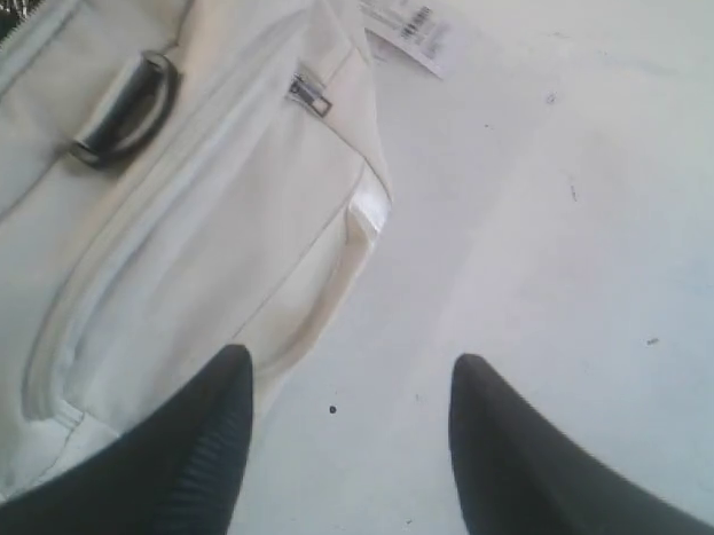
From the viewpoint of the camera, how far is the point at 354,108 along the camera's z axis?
35.5 centimetres

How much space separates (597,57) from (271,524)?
0.372 metres

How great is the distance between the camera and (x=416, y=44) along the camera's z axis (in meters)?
0.406

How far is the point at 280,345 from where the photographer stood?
0.330m

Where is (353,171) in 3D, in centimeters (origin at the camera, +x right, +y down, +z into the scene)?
(-0.2, -6.0, 34.7)

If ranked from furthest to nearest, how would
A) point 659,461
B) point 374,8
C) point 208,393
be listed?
1. point 374,8
2. point 659,461
3. point 208,393

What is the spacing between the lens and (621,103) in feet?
1.272

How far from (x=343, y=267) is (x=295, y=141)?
8.0 centimetres

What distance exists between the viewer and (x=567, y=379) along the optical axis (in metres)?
0.345

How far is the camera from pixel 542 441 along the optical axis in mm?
86

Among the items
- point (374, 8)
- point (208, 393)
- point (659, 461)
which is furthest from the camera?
point (374, 8)

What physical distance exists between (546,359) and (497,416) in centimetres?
27.4

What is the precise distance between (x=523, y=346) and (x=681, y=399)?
9.4 centimetres

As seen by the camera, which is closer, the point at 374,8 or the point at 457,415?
the point at 457,415

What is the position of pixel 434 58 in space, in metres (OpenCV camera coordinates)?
(0.056, -0.150, 0.403)

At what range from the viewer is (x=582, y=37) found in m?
0.401

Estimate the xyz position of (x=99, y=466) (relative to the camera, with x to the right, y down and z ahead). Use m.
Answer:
(-0.033, 0.025, 0.074)

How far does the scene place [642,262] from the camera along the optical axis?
0.360m

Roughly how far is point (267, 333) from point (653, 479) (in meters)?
0.234

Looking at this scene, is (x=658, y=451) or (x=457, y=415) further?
(x=658, y=451)

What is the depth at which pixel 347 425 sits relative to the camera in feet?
1.126

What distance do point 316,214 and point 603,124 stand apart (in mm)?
209
